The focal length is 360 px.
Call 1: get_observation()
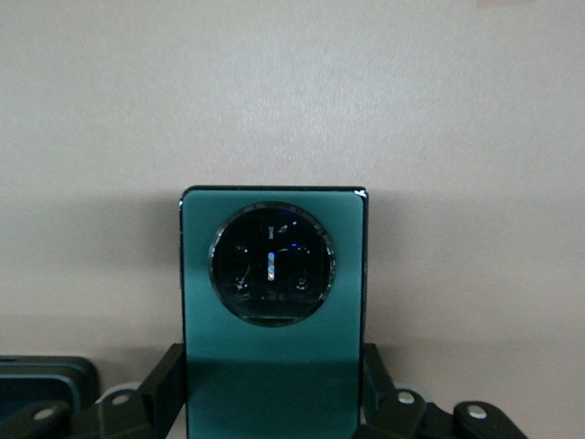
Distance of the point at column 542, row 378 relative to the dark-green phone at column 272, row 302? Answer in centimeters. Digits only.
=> 13.5
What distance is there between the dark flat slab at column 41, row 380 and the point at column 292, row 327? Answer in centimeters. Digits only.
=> 10.5
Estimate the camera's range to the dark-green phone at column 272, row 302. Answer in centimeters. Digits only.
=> 13.3
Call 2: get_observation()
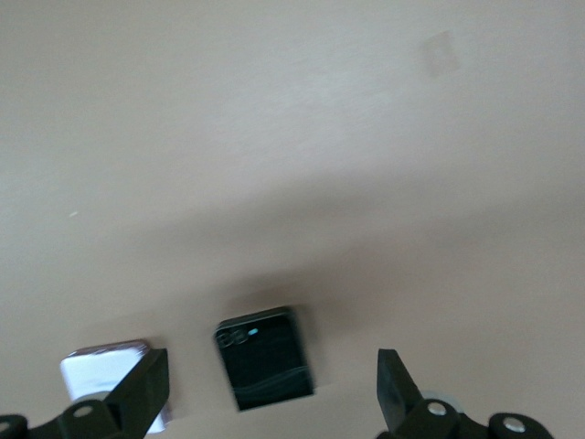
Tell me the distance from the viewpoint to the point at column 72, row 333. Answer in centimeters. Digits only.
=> 31.6
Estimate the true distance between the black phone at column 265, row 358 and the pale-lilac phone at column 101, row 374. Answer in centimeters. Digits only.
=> 14.4
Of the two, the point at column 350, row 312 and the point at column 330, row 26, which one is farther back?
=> point at column 350, row 312
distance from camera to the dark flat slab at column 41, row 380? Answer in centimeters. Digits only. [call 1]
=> 14.3
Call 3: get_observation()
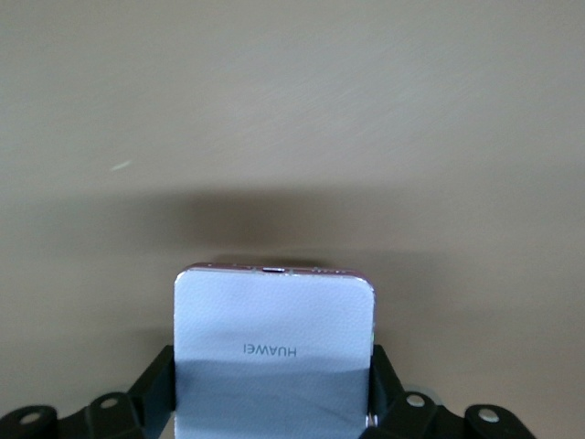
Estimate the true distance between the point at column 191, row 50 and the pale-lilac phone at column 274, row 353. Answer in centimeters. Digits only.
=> 13.3
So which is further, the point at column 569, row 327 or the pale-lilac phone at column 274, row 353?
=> point at column 569, row 327
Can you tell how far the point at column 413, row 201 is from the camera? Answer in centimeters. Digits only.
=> 17.0
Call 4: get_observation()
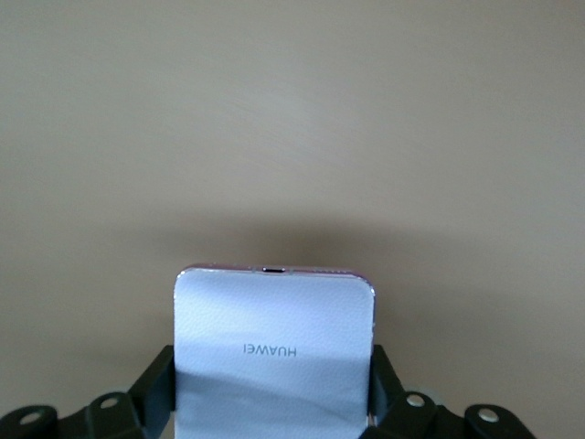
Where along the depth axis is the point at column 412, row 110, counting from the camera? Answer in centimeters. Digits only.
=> 20.9
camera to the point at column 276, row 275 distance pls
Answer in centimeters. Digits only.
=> 12.4
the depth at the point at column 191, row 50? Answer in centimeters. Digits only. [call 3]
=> 15.5
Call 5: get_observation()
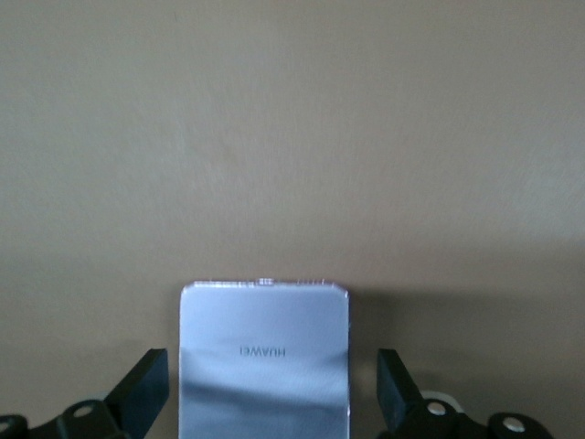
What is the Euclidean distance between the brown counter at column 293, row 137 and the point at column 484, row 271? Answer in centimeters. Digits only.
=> 11.3
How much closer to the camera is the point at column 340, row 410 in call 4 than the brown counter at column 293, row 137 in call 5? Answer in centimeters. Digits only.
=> 4.6
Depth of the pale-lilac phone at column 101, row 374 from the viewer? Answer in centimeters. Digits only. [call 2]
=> 30.6
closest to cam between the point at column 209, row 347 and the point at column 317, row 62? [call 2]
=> point at column 317, row 62
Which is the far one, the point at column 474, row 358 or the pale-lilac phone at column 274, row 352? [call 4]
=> point at column 474, row 358
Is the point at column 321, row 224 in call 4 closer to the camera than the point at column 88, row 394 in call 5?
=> no
